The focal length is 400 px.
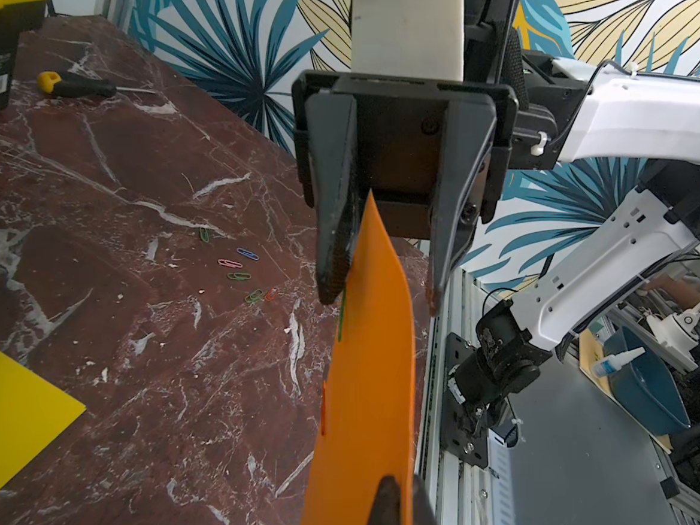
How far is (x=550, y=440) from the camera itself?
600 millimetres

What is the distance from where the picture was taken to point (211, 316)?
0.446m

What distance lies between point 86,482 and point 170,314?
5.95 inches

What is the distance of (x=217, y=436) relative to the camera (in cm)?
36.8

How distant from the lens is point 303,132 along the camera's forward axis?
0.189m

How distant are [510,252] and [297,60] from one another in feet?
1.721

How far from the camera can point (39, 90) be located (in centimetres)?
53.3

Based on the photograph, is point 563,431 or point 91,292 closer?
point 91,292

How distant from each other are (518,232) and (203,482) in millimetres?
653

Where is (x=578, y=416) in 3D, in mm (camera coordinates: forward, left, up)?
(684, -416, -262)

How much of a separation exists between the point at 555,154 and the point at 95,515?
0.395 m

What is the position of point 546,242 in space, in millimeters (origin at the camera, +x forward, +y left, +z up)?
(756, -391, 38)

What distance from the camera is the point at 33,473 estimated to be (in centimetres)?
29.6

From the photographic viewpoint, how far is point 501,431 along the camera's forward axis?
556mm

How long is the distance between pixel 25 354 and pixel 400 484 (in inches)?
14.28

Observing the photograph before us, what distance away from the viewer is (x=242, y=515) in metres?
0.337

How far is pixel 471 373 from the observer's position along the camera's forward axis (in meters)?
0.534

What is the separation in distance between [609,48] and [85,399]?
30.11 inches

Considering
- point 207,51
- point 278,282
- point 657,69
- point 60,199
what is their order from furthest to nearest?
point 207,51, point 657,69, point 278,282, point 60,199

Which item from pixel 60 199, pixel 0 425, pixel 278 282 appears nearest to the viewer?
pixel 0 425

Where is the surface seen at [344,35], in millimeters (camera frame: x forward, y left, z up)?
(675, 6, 354)

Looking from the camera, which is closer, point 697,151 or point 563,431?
point 697,151

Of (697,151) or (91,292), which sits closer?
(697,151)
